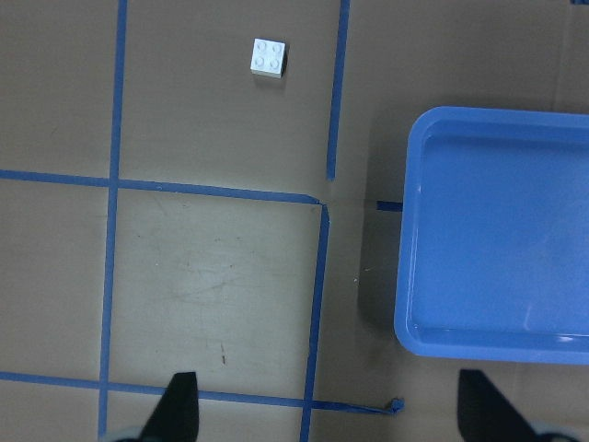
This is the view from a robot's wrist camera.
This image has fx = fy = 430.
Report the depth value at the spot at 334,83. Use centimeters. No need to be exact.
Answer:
Maybe 42 cm.
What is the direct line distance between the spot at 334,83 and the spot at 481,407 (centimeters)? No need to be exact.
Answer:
roughly 35 cm
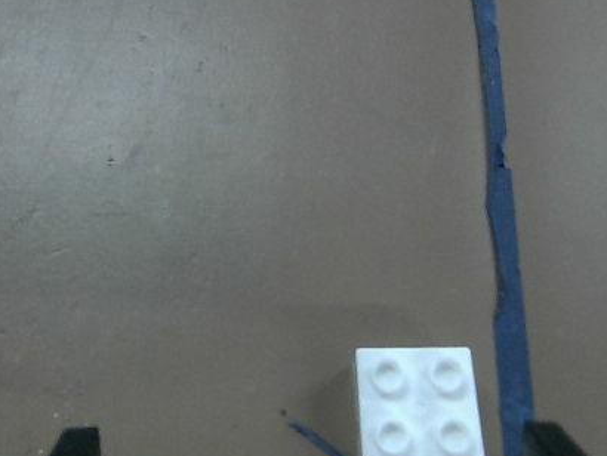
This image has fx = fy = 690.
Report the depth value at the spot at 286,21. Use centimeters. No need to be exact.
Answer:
Maybe 25 cm.
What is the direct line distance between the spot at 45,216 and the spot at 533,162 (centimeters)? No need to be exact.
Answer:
roughly 17 cm
